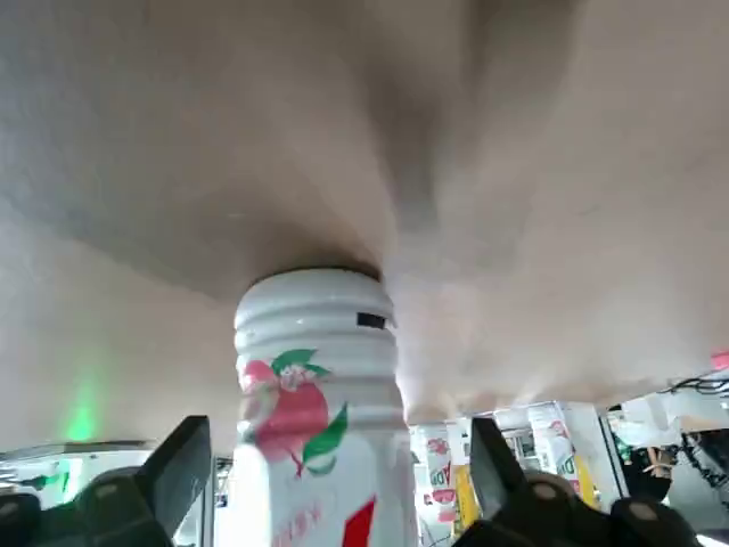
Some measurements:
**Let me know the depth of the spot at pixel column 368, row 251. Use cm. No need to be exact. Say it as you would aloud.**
Sixteen centimetres

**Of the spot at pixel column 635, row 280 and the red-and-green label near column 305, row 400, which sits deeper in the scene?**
The spot at pixel column 635, row 280

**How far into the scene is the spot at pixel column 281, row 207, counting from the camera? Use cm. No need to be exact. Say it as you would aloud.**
Thirteen centimetres

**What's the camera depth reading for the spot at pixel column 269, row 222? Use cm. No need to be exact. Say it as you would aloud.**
Thirteen centimetres

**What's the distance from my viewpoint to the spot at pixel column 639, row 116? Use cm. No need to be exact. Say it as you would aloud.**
Ten centimetres

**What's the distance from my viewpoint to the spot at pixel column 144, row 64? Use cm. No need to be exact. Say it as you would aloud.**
Eight centimetres

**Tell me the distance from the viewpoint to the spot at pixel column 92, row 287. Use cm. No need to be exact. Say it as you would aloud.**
Sixteen centimetres

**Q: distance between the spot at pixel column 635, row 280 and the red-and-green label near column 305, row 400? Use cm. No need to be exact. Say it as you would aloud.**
Seventeen centimetres

